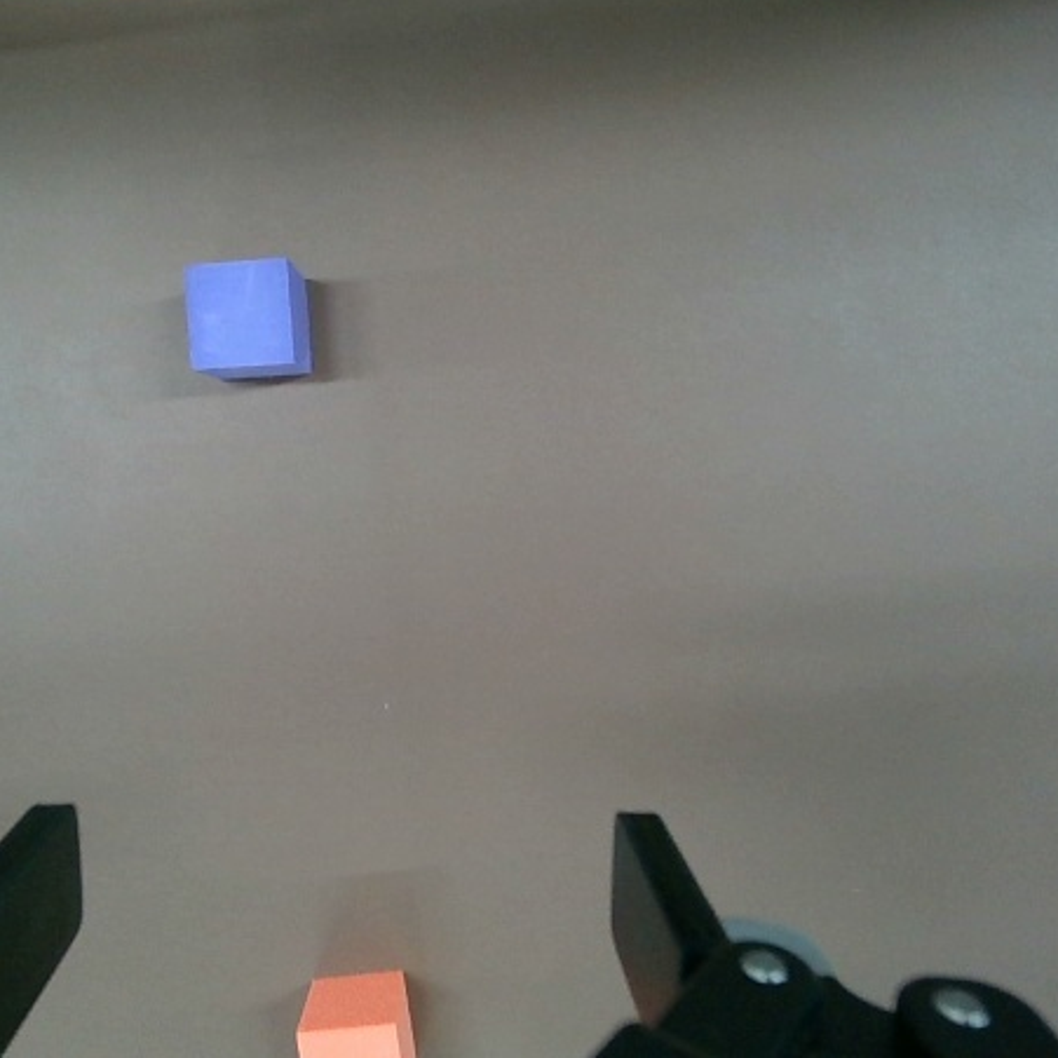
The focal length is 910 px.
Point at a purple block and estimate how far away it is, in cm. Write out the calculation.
Location: (247, 320)
Opposite edges: (244, 262), (252, 379)
Apparent span = sqrt((252 - 244)^2 + (379 - 262)^2) = 117 px
Physical span: about 6.6 cm
Distance = focal length * physical span / apparent span = 910 * 6.6 / 117 = 51.3 cm
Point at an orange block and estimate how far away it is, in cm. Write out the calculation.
Location: (355, 1014)
Opposite edges: (301, 1014), (411, 1014)
Apparent span = 411 - 301 = 110 px
Physical span: about 6.8 cm
Distance = focal length * physical span / apparent span = 910 * 6.8 / 110 = 56.3 cm
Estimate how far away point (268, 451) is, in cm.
57.8
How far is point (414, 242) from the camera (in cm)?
56.8
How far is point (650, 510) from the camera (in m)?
0.568
